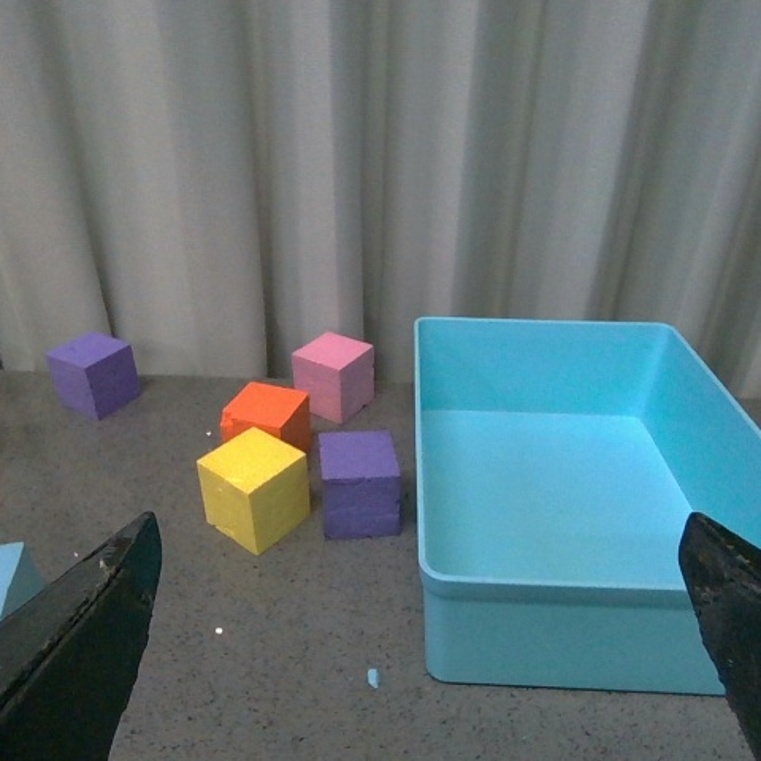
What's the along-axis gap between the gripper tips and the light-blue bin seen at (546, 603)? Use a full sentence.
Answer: Ignoring sideways offset, the light-blue bin seen at (546, 603) is ahead of the fingertips along the gripper's axis by 153 mm.
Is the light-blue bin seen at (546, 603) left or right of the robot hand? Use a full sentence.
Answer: The lateral correction needed for the light-blue bin seen at (546, 603) is to the right.
